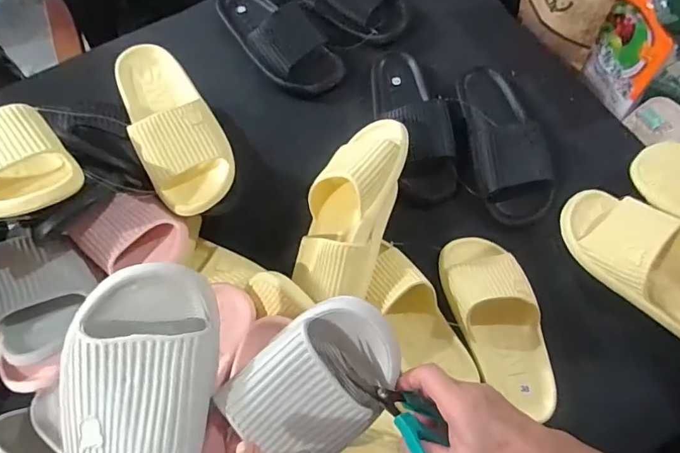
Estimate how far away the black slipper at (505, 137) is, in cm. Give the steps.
Edge pixels: (490, 68), (521, 226)
True size across the view ≈ 23.5 cm
Size in pixels = √((521 − 490)² + (226 − 68)²) = 161 px
Focal length ≈ 470 px
Distance = focal length × true size ÷ size in pixels = 470 × 23.5 ÷ 161 = 68.6 cm
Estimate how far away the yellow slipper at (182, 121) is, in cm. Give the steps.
Edge pixels: (131, 47), (212, 208)
True size across the view ≈ 22.2 cm
Size in pixels = √((212 − 131)² + (208 − 47)²) = 180 px
Distance = focal length × true size ÷ size in pixels = 470 × 22.2 ÷ 180 = 58.0 cm
